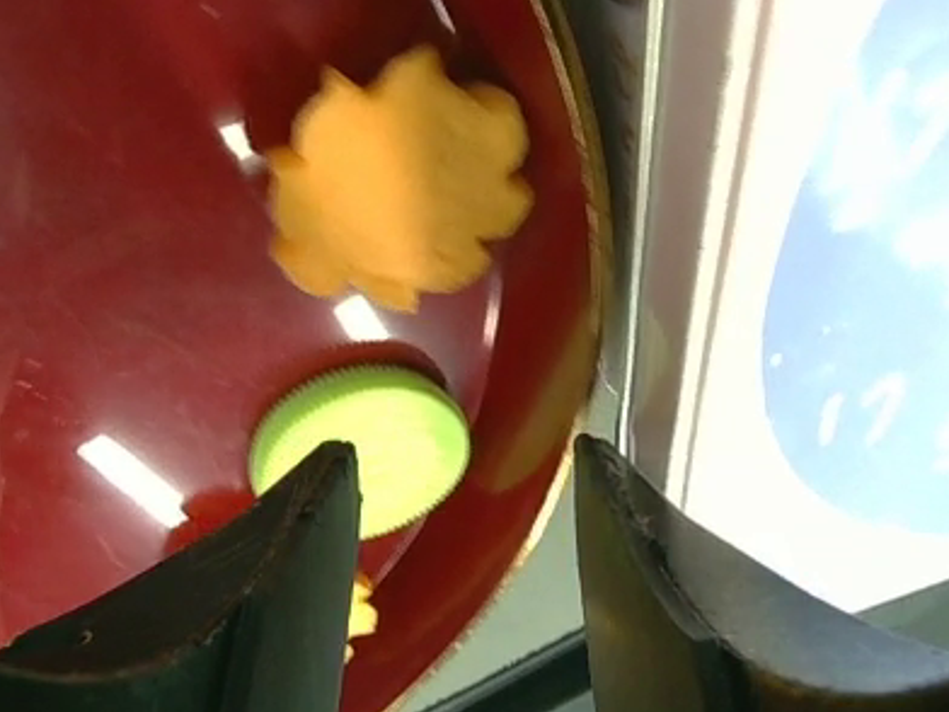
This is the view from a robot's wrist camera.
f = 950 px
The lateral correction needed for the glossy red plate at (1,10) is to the left.
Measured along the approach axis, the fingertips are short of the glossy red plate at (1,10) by 3.5 centimeters.
